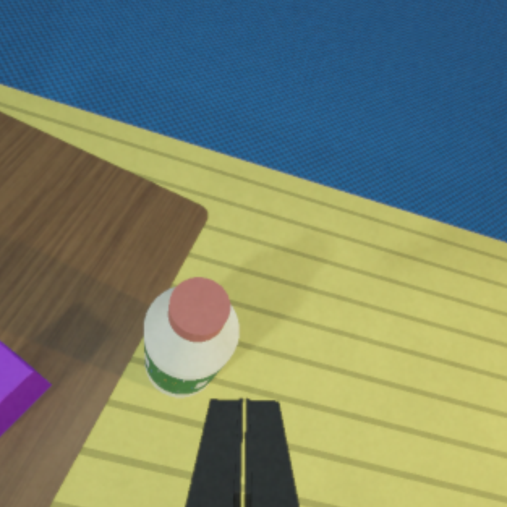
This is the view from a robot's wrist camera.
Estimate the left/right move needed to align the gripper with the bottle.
left by 0.029 metres
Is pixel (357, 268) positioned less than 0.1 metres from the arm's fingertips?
no
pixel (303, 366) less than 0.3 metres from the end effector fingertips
yes
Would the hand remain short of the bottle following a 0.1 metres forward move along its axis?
no
